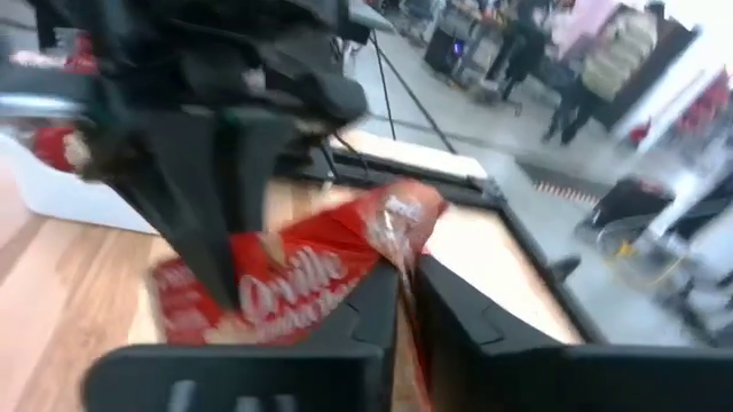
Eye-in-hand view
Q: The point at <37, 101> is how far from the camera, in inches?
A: 4 in
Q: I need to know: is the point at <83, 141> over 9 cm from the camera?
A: yes
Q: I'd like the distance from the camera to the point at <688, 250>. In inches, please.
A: 121 in
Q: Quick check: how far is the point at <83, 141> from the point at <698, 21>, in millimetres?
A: 5006 mm
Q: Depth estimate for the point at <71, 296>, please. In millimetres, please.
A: 281 mm
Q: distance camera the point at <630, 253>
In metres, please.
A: 3.01 m
